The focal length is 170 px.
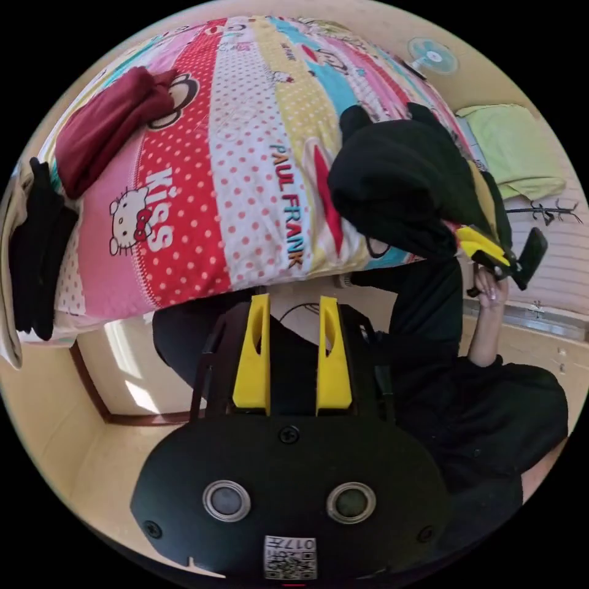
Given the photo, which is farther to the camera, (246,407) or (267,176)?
(267,176)

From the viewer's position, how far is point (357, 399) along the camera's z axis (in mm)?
62

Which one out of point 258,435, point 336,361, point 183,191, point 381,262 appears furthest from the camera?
point 381,262

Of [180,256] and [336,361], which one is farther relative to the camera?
[180,256]

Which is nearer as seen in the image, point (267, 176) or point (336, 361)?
point (336, 361)

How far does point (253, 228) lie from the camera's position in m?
0.201

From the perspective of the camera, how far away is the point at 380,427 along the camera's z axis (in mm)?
46

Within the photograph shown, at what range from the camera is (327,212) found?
9.22 inches

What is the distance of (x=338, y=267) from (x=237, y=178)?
208 millimetres

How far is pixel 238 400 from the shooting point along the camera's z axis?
61 mm

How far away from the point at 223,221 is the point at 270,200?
66 mm

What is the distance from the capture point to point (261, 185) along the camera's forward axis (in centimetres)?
19.3

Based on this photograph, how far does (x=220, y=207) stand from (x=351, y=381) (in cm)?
22.2

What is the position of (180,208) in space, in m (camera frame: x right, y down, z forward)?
(-0.142, -0.113, 0.163)

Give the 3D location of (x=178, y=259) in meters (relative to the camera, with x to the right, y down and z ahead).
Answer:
(-0.144, -0.051, 0.178)

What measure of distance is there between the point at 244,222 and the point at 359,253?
0.627 ft

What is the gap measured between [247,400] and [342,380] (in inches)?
1.62

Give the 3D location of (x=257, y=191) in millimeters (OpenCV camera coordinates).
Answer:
(-51, -141, 193)

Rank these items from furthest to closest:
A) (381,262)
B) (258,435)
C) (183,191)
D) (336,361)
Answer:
1. (381,262)
2. (183,191)
3. (336,361)
4. (258,435)

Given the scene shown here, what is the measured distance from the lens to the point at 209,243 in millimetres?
188

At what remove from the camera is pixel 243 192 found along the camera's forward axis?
0.188m

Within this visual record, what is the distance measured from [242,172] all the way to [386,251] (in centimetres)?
28.1

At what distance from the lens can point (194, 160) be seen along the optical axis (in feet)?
0.516
